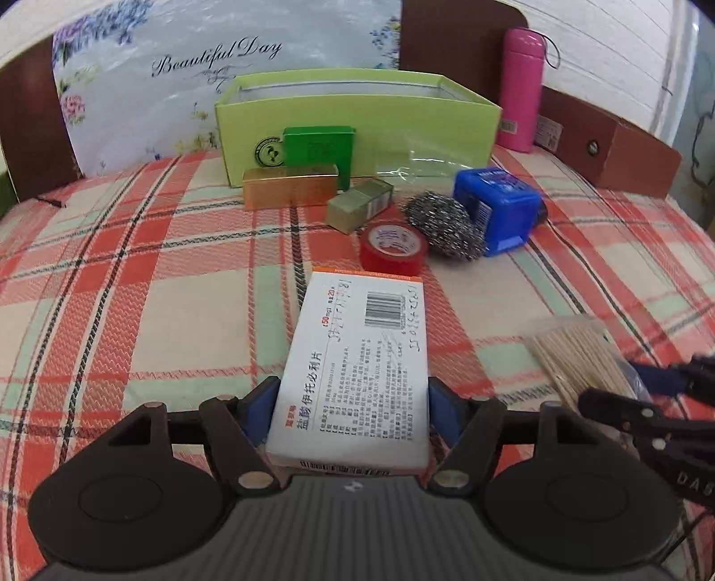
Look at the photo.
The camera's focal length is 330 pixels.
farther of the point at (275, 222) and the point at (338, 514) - the point at (275, 222)
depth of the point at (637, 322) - 207 millimeters
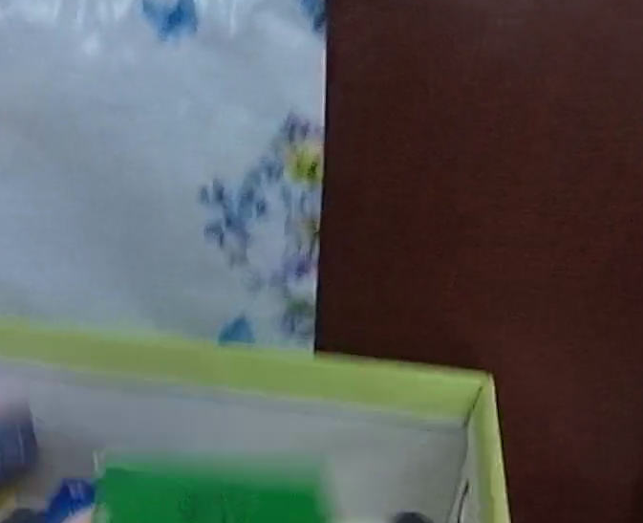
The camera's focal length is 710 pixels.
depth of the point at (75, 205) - 242 millimeters
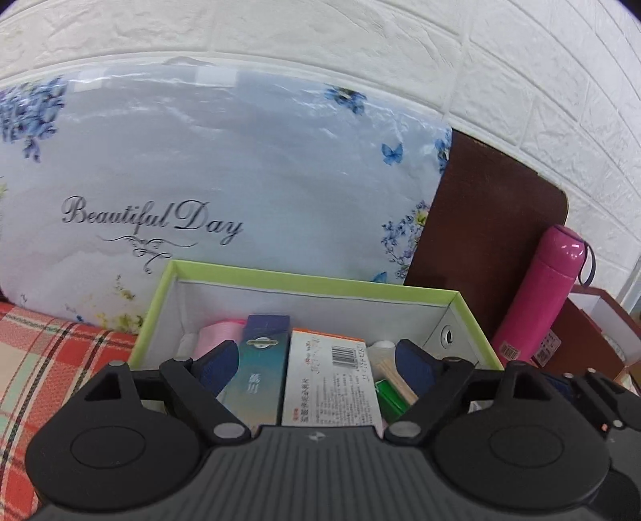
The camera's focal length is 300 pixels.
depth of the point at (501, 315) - 338 millimeters
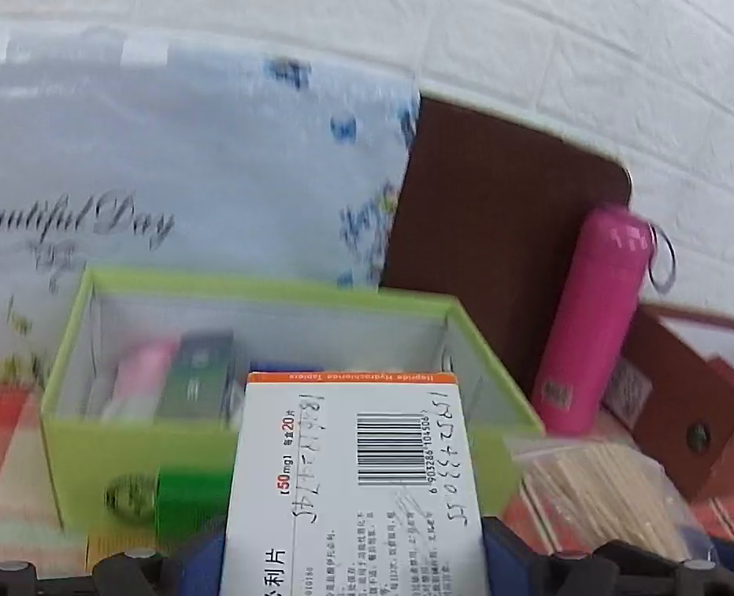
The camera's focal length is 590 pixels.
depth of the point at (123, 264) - 382 millimeters
